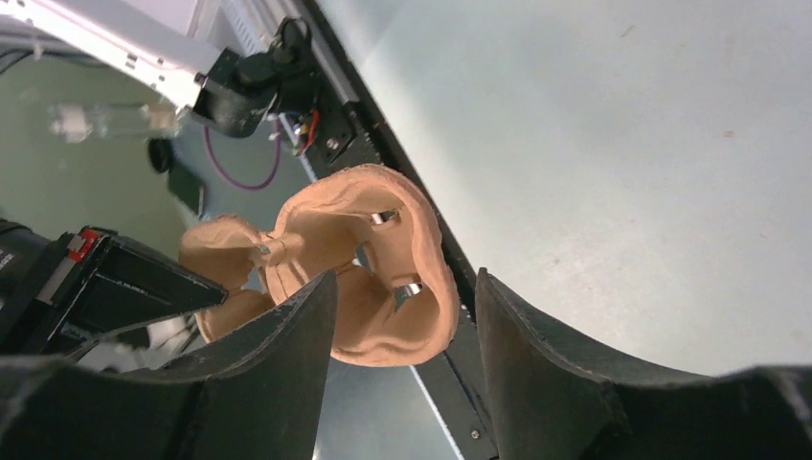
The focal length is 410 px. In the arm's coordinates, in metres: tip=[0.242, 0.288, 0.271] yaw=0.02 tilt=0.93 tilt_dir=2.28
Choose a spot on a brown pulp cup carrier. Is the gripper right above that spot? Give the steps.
Brown pulp cup carrier: pixel (328, 224)
Where the gripper would land: (606, 197)
Offset right in the picture ≈ -0.095 m
Offset up in the picture ≈ -0.001 m
Picture right, in the arm's axes = (cos(yaw), sin(yaw)) = (cos(0.02), sin(0.02)) = (1.000, 0.020)
Picture up, in the arm's axes = (-sin(yaw), cos(yaw)) = (-0.020, 1.000)
Move = offset right × picture right + offset up × picture up = -0.095 × (1.000, 0.020) + (-0.001) × (-0.020, 1.000) = (-0.095, -0.003) m
New position = tip + move = (0.242, 0.288) + (-0.095, -0.003) = (0.147, 0.285) m
Distance to move = √((-0.095)² + (-0.003)²) = 0.095 m
Lined up (within 0.02 m)? 0.095 ≥ 0.02, so no
